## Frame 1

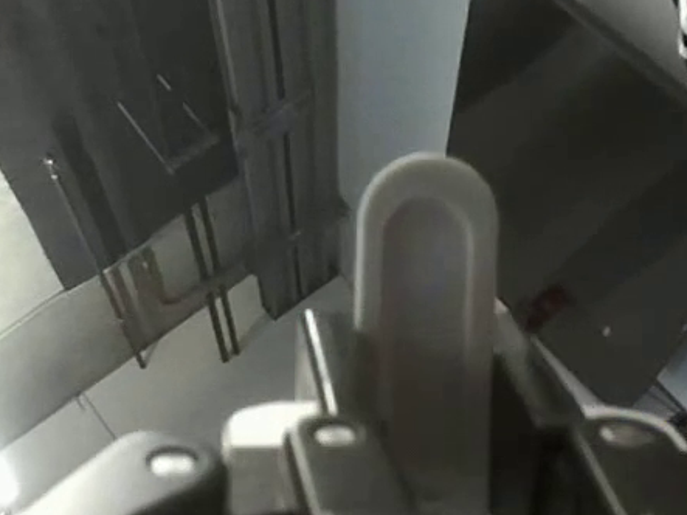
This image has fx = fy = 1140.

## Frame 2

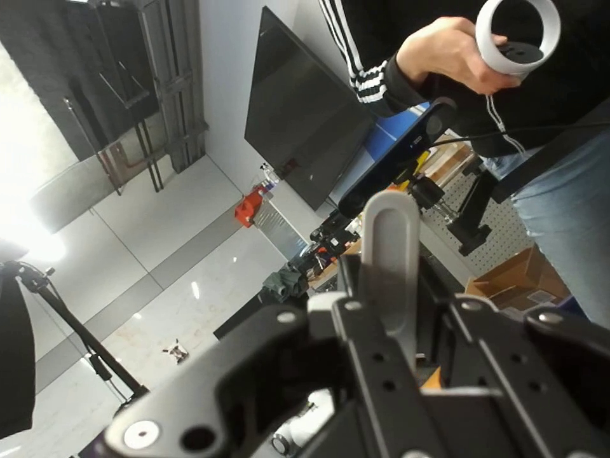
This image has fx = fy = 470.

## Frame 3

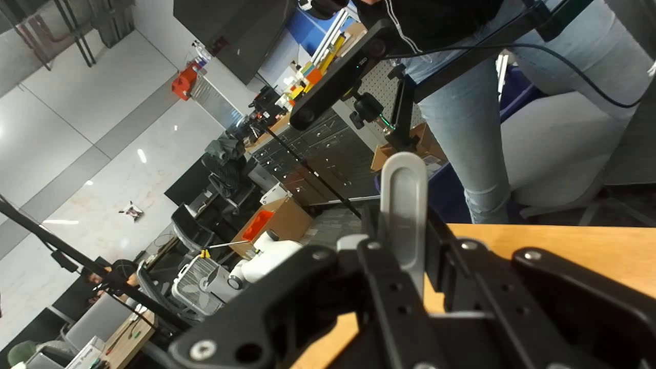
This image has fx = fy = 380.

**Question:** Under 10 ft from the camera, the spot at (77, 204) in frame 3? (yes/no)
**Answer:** no

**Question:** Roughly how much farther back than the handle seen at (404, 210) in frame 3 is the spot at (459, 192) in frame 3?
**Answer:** The difference in camera distance, the spot at (459, 192) in frame 3 minus the handle seen at (404, 210) in frame 3, is 4.3 ft.

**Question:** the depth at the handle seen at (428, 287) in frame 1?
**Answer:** The camera is separated from the handle seen at (428, 287) in frame 1 by 0.5 ft.

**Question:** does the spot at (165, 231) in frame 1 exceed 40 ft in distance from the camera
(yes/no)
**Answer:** no

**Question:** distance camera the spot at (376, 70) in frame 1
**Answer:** From where the picture was taken, the spot at (376, 70) in frame 1 is about 14.9 ft away.

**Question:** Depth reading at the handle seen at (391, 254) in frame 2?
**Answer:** The handle seen at (391, 254) in frame 2 is at a depth of 0.5 ft.

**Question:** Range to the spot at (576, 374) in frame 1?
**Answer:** The scene depth at the spot at (576, 374) in frame 1 is 14.6 ft.

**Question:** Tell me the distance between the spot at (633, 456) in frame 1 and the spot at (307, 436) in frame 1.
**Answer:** Going straight from the spot at (633, 456) in frame 1 to the spot at (307, 436) in frame 1 covers 0.1 ft.

